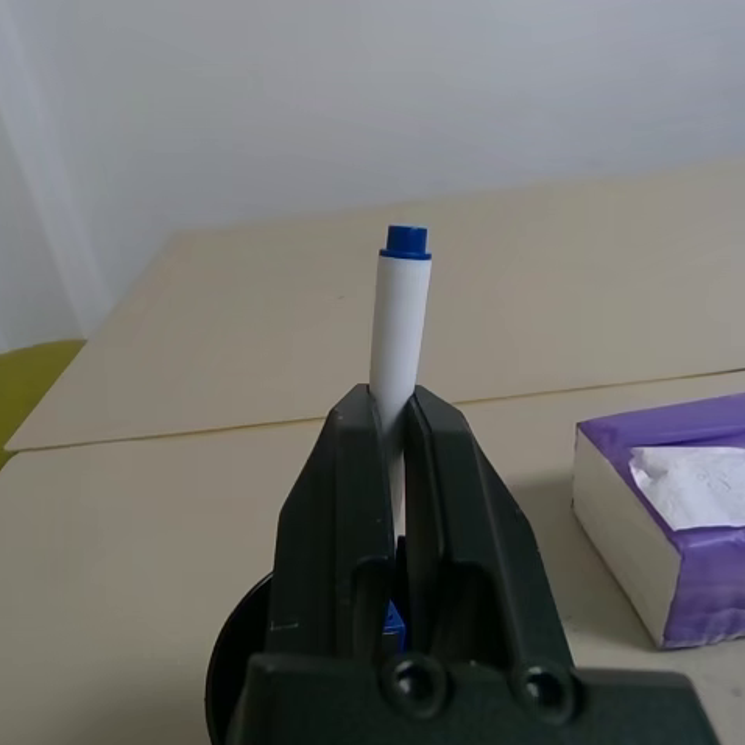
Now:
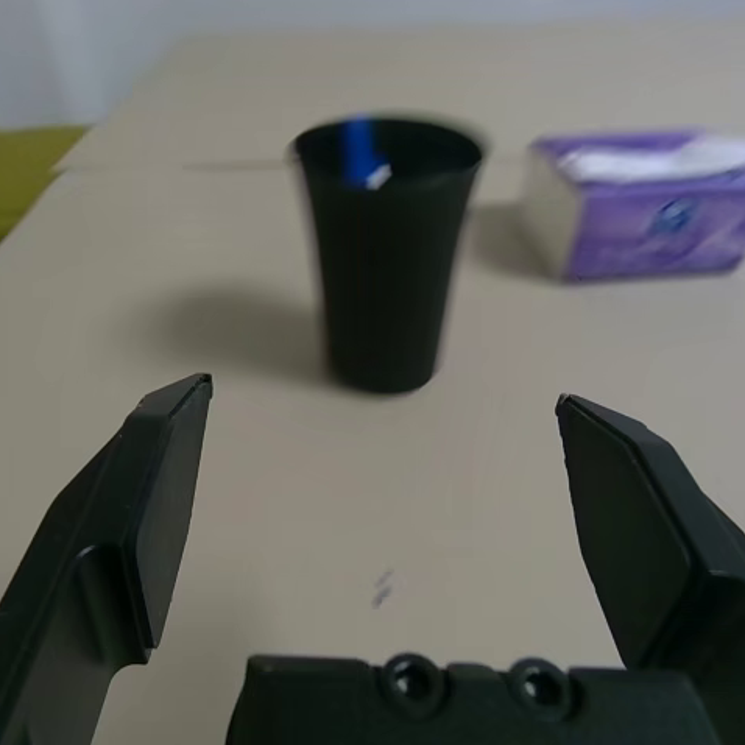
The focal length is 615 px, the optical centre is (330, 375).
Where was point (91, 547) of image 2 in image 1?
on the gripper
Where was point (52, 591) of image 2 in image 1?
on the gripper
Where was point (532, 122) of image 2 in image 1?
[561, 334]
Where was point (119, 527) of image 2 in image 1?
on the gripper
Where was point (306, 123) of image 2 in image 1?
[294, 357]
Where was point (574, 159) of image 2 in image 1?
[658, 473]
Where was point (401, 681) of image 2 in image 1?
on the gripper
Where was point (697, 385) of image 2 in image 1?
out of view
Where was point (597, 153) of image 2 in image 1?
[689, 463]
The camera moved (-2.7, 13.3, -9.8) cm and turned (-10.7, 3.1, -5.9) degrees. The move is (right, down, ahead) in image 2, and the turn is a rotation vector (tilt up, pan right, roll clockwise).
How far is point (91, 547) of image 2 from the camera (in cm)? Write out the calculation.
Same point in image 1: it moves with the camera, so can't triangulate
Depth by eye ≈ 7.7 cm
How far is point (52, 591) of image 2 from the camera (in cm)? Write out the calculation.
Same point in image 1: it moves with the camera, so can't triangulate
Depth by eye ≈ 7.2 cm
